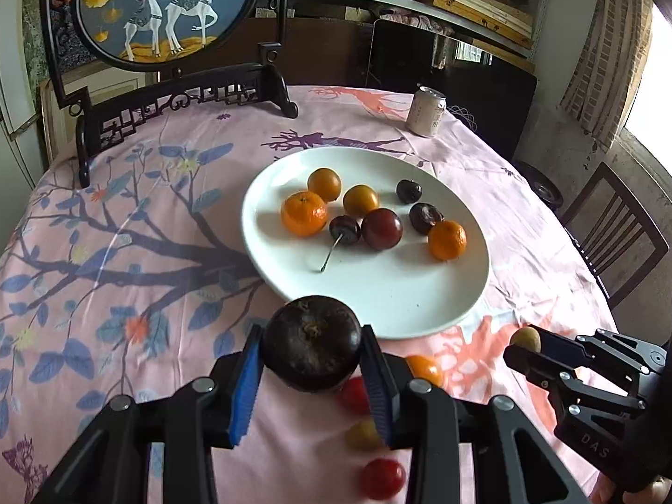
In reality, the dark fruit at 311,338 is 38 mm wide.
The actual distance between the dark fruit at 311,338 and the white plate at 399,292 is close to 165 mm.
